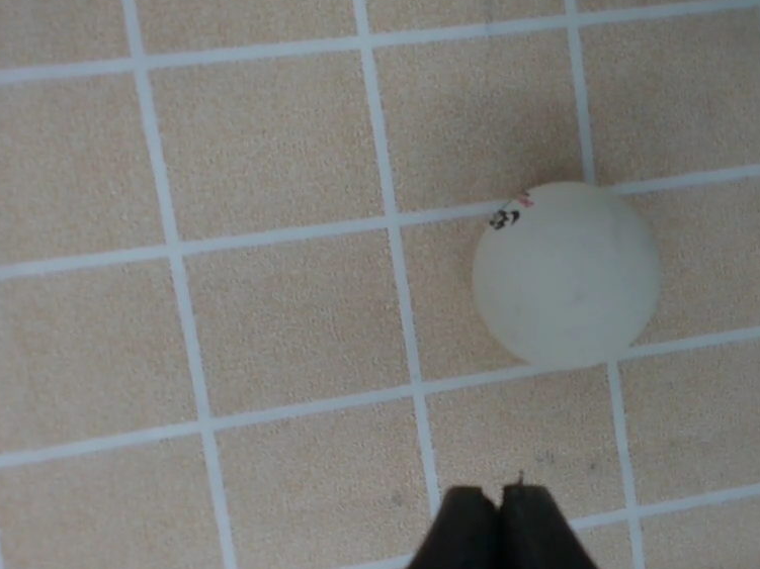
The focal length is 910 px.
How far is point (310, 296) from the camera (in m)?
0.202
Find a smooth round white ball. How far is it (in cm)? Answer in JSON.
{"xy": [567, 254], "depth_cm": 17.6}
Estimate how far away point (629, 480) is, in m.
0.221
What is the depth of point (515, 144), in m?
0.208
